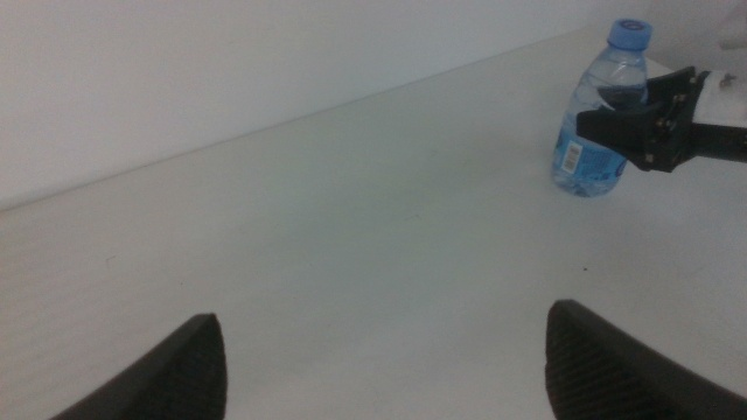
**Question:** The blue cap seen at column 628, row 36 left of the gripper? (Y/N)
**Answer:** N.

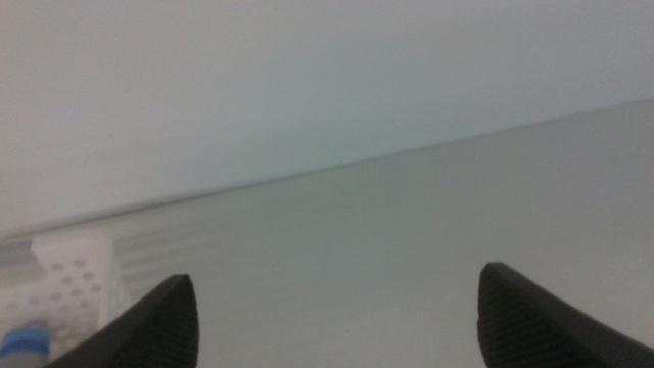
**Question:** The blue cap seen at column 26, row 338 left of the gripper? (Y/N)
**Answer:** Y.

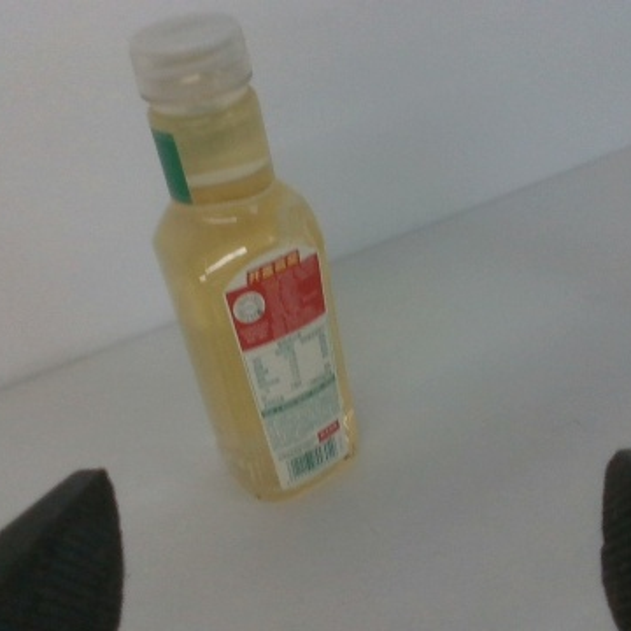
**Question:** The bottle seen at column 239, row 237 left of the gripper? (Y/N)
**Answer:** Y.

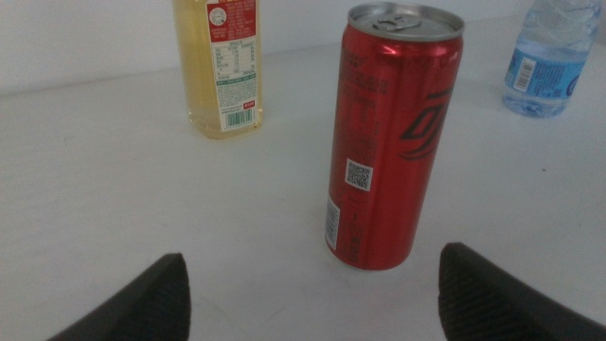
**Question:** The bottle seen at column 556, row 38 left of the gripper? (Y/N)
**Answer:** N.

